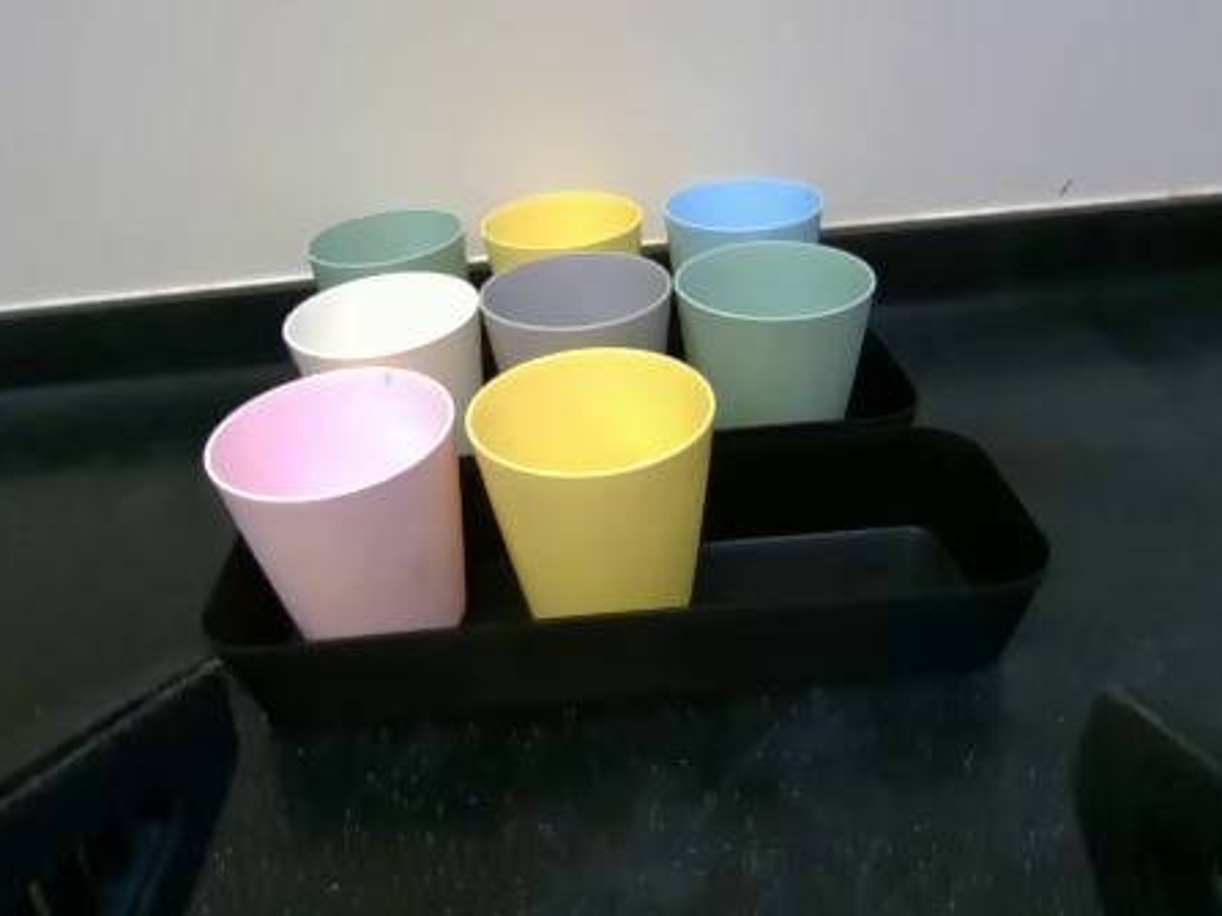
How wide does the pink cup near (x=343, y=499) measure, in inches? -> 2.6
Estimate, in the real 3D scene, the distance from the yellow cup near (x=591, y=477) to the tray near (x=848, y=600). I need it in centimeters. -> 8.4
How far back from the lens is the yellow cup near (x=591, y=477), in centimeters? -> 24.2
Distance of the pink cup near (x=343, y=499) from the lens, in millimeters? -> 248
